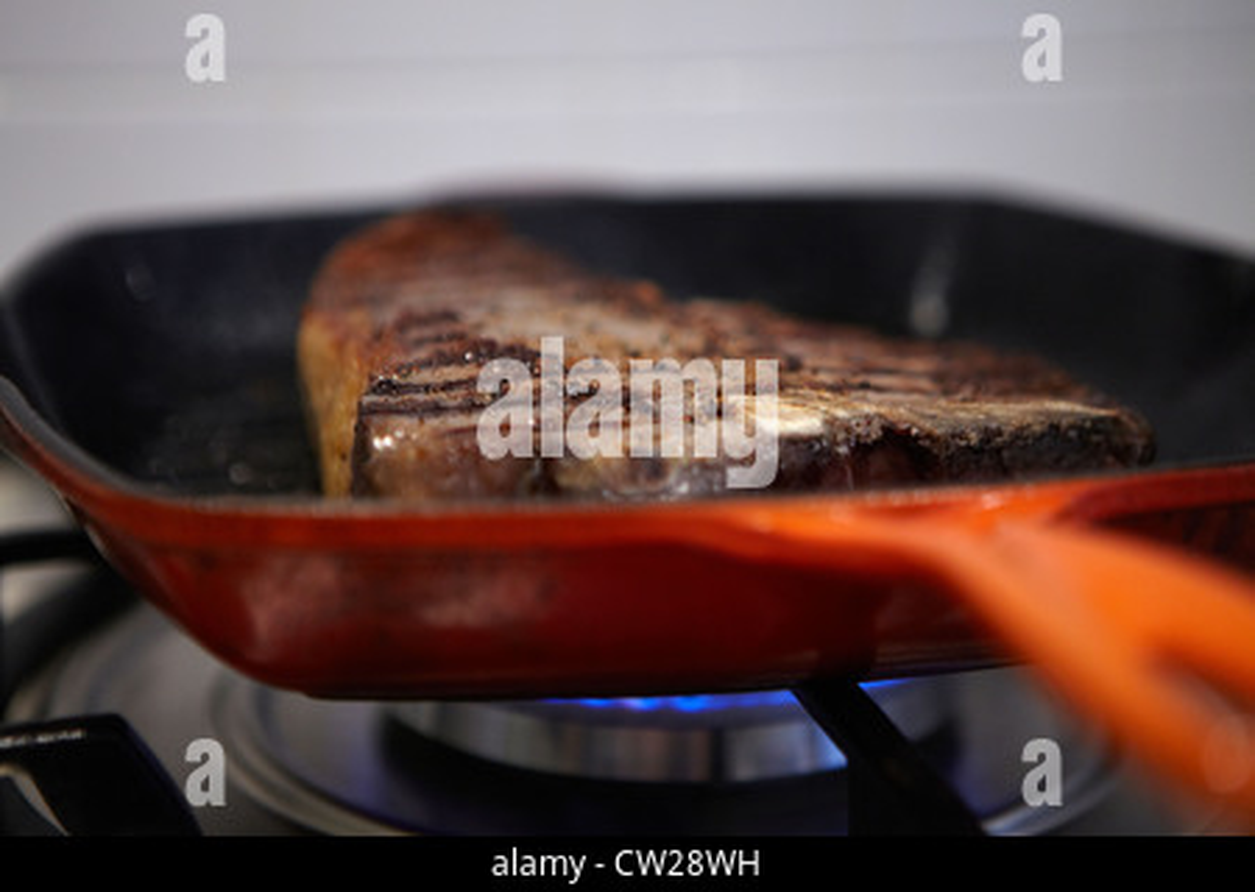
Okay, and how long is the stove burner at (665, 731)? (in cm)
about 10.6 centimetres
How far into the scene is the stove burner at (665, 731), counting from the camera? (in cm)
about 36.8 centimetres
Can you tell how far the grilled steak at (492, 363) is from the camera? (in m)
about 0.383 metres
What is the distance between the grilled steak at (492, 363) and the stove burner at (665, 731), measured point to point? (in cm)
about 8.3 centimetres
